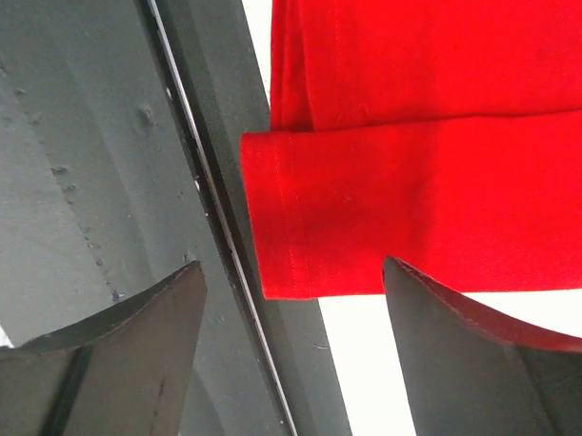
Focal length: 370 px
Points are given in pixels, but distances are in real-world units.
Q1. Tell me how far it is between pixel (337, 430) and pixel (32, 249).
A1. About 19.3 cm

Q2. Tell me how far it is between pixel (345, 43) and pixel (324, 417).
A2. About 19.8 cm

Q3. Tell me how far it is between pixel (92, 325) and pixel (221, 176).
A3. About 9.2 cm

Q4. Say whether pixel (92, 325) is located less than 11 cm from the camera that shot this. (Y/N)
A4. Y

Q5. How do pixel (163, 332) and pixel (324, 417) compare, which is closer to the camera?
A5. Pixel (163, 332)

Q6. Could you check if pixel (337, 430) is closer to the camera than 14 cm? (Y/N)
A6. N

